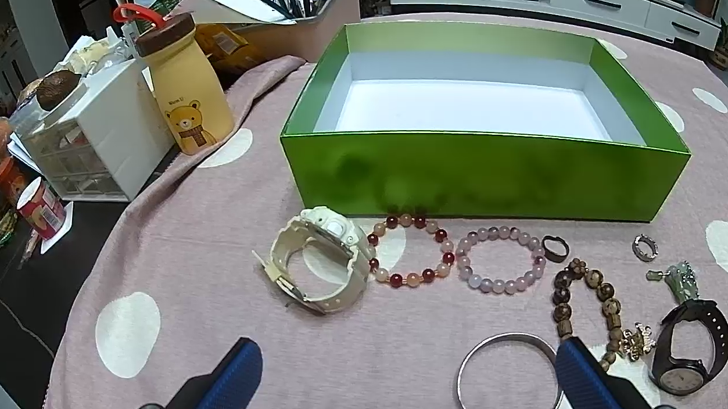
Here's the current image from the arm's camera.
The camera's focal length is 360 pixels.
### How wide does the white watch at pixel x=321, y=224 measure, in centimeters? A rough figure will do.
~6 cm

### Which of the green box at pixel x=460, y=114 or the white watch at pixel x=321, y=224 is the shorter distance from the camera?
the white watch

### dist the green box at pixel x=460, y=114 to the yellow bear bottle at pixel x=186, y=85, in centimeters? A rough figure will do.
~27 cm

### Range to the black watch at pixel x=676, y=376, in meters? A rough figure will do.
~0.15 m

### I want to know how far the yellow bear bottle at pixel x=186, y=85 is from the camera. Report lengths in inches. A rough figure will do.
~11 in

